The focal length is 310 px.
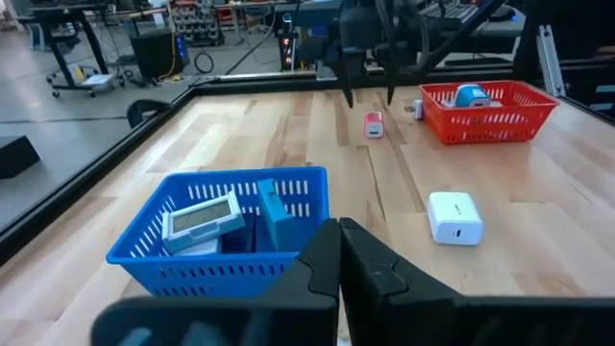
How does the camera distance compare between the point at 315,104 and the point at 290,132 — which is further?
the point at 315,104

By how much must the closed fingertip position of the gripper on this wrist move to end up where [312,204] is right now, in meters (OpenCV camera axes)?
(-0.008, 0.008, 0.192)

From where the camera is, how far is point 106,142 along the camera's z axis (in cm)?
249.4

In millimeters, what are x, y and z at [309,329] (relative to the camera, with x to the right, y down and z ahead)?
(0, 17, 35)

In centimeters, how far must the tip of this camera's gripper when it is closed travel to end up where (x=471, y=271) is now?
19.6

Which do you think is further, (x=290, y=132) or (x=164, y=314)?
(x=290, y=132)

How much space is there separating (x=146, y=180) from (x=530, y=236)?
1.432ft

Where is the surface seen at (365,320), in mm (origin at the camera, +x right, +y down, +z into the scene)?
(13, 34, 72)

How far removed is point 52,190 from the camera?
362 mm

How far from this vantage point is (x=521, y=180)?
1.159ft

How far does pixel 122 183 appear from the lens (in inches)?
15.84

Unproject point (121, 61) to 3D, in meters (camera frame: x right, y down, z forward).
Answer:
(-2.433, -1.480, 3.971)

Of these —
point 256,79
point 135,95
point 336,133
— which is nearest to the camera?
point 336,133

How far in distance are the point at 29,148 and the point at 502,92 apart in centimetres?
298.2

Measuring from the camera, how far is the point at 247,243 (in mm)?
270

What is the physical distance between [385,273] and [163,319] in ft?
0.151

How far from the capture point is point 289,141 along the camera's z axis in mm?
477

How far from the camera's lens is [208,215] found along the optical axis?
0.834 ft

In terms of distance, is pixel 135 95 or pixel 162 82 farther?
pixel 162 82

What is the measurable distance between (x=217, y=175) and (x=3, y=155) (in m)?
2.698

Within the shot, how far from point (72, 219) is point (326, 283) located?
0.388 metres

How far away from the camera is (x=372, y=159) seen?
1.365ft

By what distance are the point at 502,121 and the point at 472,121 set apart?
39 mm

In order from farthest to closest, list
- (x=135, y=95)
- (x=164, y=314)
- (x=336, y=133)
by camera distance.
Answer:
(x=135, y=95) > (x=336, y=133) > (x=164, y=314)

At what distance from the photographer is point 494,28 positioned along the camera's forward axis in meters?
0.856

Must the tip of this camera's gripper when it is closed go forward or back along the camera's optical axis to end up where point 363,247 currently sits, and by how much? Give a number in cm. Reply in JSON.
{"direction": "back", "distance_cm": 2.9}

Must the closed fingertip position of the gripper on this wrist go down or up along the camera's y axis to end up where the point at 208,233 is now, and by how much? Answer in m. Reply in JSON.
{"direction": "down", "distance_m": 0.026}
